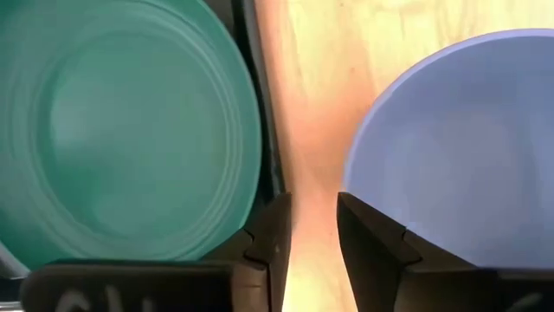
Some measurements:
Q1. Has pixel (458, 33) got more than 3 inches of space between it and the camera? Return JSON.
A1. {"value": true}

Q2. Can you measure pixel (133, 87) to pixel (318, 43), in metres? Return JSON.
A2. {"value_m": 0.159}

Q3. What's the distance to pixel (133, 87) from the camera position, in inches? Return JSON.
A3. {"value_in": 9.4}

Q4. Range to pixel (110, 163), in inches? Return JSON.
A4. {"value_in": 9.8}

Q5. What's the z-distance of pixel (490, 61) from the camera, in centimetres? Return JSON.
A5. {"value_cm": 14.1}

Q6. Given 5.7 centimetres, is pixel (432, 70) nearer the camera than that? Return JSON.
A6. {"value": false}

